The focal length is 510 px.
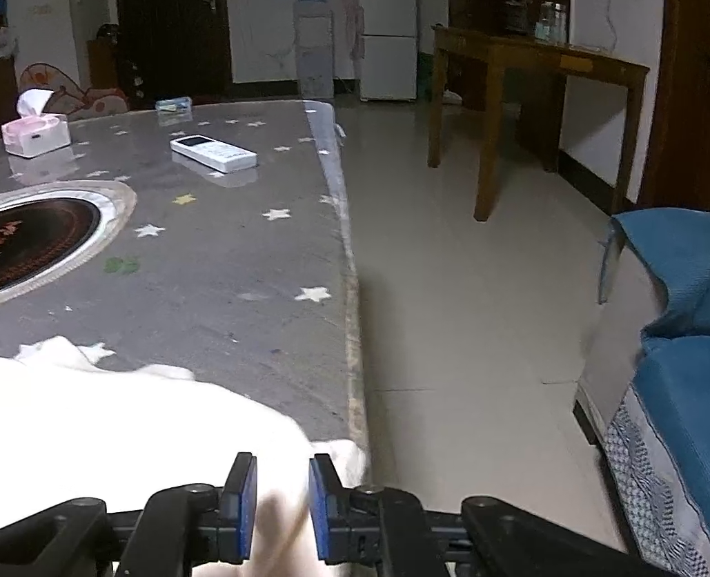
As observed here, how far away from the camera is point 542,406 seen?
121.3cm

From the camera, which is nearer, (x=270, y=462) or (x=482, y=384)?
(x=270, y=462)

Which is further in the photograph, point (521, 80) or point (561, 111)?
point (521, 80)

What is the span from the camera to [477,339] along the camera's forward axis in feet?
4.734

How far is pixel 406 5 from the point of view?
3.938 m

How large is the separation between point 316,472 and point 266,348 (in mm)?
169

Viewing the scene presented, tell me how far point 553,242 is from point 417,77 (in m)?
2.926

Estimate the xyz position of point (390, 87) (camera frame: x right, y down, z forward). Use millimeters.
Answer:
(355, -1769, 4286)

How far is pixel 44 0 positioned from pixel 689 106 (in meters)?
4.323

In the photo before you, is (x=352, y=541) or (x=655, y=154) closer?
(x=352, y=541)

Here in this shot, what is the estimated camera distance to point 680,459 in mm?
668

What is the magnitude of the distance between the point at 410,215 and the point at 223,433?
203.6cm

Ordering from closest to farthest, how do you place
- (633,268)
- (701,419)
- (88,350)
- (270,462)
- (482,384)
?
(270,462)
(88,350)
(701,419)
(633,268)
(482,384)

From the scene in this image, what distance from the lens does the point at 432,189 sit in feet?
8.088

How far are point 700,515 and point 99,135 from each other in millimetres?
1142

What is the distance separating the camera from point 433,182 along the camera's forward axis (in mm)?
2562

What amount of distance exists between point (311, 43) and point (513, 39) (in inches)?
117.88

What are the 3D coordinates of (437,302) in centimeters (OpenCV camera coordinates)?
(26.2, 4.2, 160.5)

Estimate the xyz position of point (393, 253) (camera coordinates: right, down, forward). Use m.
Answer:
(0.143, -0.128, 1.880)

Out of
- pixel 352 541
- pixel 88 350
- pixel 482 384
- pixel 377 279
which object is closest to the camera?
pixel 352 541

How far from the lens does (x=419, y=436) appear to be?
3.676 ft

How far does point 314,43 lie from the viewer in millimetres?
4347

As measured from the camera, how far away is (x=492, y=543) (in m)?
0.069
